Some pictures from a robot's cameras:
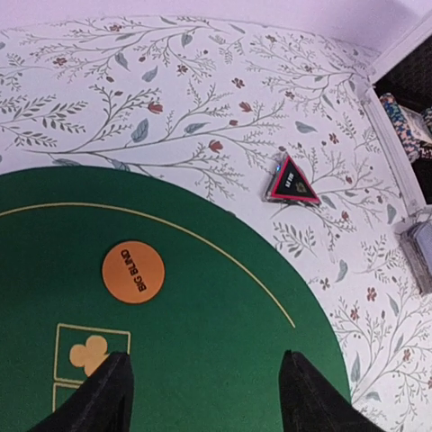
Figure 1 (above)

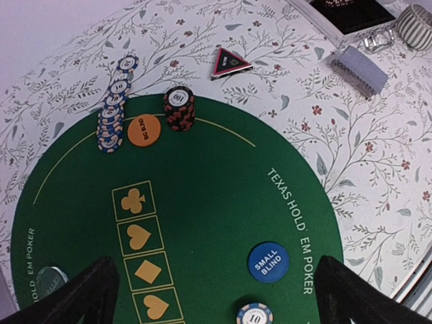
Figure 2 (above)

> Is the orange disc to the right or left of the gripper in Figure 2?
Left.
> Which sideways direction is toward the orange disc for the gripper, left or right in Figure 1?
Left.
